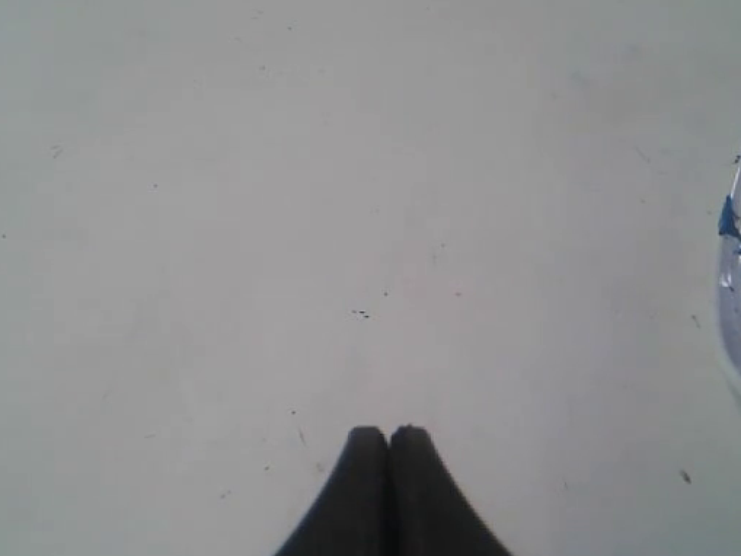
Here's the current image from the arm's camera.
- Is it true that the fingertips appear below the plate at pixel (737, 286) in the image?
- Yes
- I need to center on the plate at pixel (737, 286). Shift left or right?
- Right
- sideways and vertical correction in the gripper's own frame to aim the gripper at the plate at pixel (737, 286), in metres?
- 0.149 m right; 0.033 m down
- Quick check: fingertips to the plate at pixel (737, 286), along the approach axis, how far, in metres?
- 0.184 m
